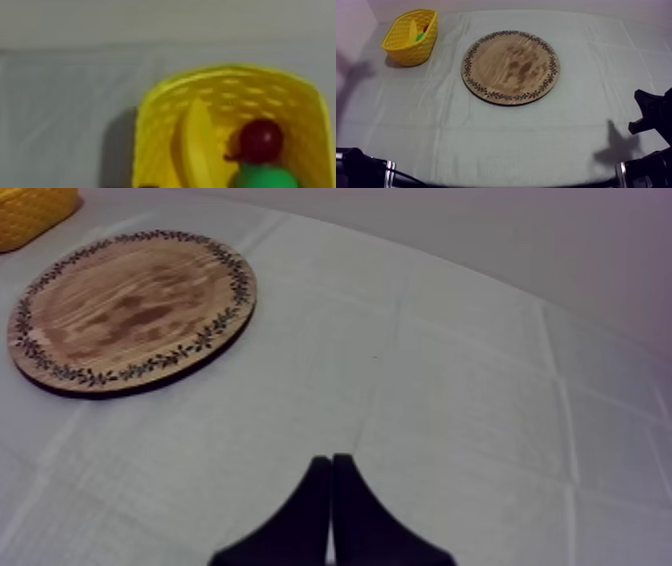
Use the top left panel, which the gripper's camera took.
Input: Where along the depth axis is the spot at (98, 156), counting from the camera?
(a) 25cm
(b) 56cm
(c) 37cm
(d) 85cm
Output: b
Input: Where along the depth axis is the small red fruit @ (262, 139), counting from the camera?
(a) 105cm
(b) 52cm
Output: b
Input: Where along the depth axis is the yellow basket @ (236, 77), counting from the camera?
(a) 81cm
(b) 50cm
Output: b
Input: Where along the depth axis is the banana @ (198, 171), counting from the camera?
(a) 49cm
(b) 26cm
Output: a
